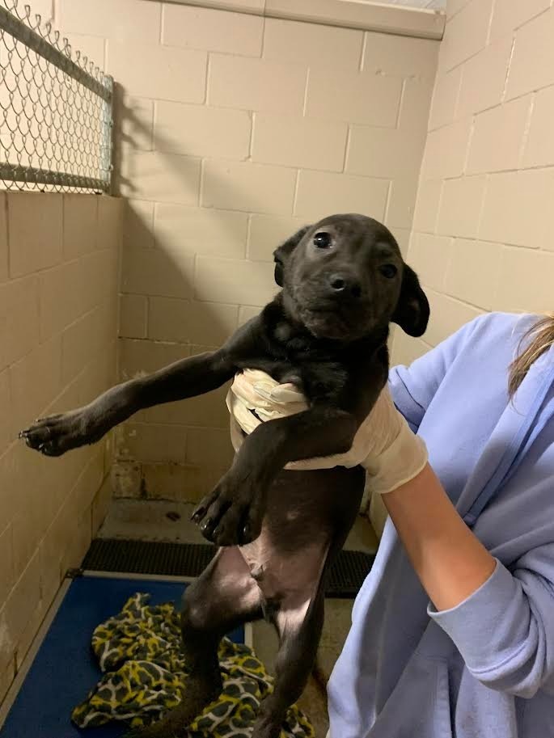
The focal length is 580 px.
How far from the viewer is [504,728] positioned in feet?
3.62

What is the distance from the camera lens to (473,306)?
7.28 feet

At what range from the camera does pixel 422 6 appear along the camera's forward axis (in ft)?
9.55

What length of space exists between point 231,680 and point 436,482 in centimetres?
124

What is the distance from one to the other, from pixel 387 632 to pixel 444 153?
2.11 metres

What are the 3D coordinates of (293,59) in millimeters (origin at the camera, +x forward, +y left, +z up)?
(2730, -79, 1450)

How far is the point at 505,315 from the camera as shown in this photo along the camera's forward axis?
4.66 ft

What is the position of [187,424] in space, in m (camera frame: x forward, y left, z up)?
(3.19, 0.49, -0.31)

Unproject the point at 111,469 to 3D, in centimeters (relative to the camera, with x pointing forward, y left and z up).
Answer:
(319, 91, -55)

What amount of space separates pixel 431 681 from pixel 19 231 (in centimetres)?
153

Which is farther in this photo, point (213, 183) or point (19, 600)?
point (213, 183)

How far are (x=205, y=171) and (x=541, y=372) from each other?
2.11 meters

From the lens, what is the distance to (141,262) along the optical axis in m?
2.95

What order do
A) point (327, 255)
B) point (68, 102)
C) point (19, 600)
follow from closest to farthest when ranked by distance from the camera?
1. point (327, 255)
2. point (19, 600)
3. point (68, 102)

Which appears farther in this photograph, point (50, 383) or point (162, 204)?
point (162, 204)

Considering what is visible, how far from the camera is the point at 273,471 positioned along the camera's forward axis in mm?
1026

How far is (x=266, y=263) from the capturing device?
2975 mm

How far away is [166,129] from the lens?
9.09 ft

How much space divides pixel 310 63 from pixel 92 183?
3.81 feet

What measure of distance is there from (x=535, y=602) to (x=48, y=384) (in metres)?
1.62

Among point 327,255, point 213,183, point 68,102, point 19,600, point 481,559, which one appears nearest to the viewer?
point 481,559

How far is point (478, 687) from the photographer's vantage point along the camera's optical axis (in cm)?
116

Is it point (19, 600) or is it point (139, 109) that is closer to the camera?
point (19, 600)
